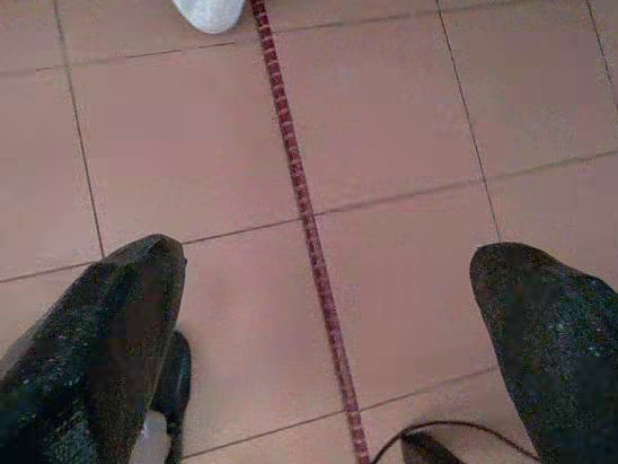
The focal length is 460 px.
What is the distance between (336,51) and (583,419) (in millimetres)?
751

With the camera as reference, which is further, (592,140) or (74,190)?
(592,140)

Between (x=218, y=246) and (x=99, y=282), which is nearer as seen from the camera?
(x=99, y=282)

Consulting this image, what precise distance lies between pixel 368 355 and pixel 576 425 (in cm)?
66.1

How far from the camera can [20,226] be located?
62.5 centimetres

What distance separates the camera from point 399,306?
72.4 cm

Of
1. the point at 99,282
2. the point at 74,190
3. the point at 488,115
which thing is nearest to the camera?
the point at 99,282

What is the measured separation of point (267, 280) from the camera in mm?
690

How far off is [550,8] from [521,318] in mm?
964

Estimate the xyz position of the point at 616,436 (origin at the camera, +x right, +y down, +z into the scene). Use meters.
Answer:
(0.041, 0.027, 0.063)

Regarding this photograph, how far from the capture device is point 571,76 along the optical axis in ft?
2.767

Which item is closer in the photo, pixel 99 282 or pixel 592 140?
pixel 99 282

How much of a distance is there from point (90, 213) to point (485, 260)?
2.144 feet

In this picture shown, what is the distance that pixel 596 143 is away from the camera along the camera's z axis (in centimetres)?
84.2

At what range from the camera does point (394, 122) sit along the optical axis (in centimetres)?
75.5

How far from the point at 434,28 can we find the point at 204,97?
0.415m

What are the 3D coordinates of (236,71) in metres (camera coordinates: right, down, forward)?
(-0.115, -0.253, 0.711)

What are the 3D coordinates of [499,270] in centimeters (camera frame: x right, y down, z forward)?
(3.7, 0.8, 9.2)

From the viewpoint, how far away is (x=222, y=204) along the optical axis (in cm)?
68.8

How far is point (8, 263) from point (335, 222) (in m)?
0.476

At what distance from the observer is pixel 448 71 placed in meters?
0.788

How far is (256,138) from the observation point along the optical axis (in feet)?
2.322

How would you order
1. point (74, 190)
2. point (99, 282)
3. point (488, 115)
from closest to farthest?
point (99, 282), point (74, 190), point (488, 115)
